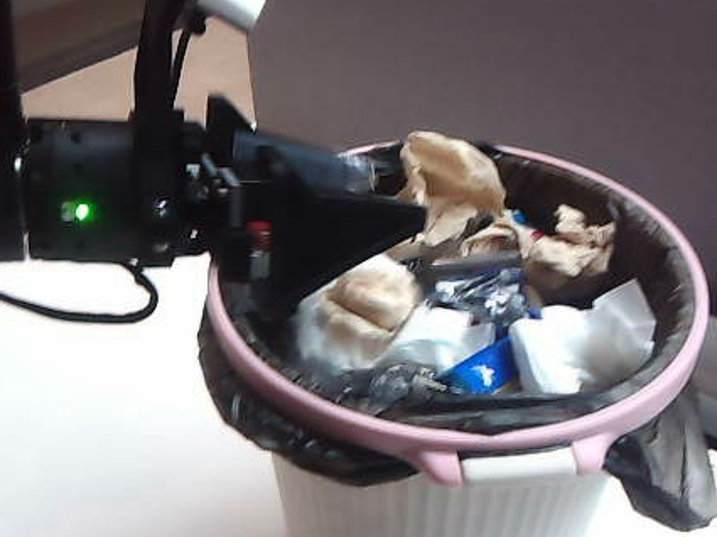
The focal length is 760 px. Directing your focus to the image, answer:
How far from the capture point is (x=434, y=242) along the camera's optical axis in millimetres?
450

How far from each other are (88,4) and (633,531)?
133.92 inches

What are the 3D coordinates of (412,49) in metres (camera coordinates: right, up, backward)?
(0.053, 0.215, -0.768)

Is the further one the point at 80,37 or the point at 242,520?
the point at 80,37

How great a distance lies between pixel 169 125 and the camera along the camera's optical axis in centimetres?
29.9

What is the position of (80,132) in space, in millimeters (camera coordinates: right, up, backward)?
(-107, 52, -296)

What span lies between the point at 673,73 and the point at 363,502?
1.494 ft

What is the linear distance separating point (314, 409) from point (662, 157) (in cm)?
47.1

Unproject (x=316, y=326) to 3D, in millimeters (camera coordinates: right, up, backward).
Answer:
(-21, -30, -387)

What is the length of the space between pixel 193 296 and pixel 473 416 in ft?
1.761

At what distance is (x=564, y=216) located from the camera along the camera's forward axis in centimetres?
45.2

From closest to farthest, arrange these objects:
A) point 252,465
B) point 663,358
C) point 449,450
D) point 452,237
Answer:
point 449,450 → point 663,358 → point 452,237 → point 252,465

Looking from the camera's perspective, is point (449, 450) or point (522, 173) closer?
point (449, 450)

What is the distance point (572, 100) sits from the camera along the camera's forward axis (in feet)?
2.270

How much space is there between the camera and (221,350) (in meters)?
0.358

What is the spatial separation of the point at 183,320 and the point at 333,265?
45.6cm

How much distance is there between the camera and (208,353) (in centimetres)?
36.3

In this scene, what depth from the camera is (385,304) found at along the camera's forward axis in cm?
38.7

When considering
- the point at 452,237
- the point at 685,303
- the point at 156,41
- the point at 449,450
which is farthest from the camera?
the point at 452,237

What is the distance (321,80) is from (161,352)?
13.75 inches

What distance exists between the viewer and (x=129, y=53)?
3549 millimetres

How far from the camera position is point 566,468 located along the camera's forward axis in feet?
1.002

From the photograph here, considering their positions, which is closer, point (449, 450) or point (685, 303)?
point (449, 450)
